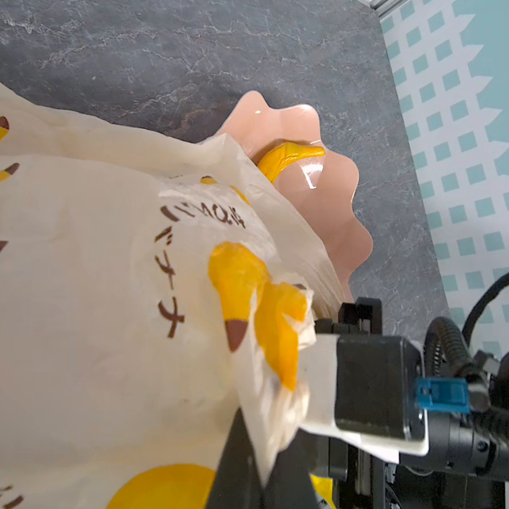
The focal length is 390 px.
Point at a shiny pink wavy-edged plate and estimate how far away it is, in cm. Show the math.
Location: (316, 183)
Opposite edges: (244, 94), (371, 251)
Apparent size = sqrt((371 - 244)^2 + (251 - 94)^2) = 202 px
Real size: about 25.1 cm
Distance = focal length * real size / apparent size = 390 * 25.1 / 202 = 48.5 cm
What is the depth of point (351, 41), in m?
0.719
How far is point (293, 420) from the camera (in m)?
0.081
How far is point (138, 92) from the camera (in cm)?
40.6
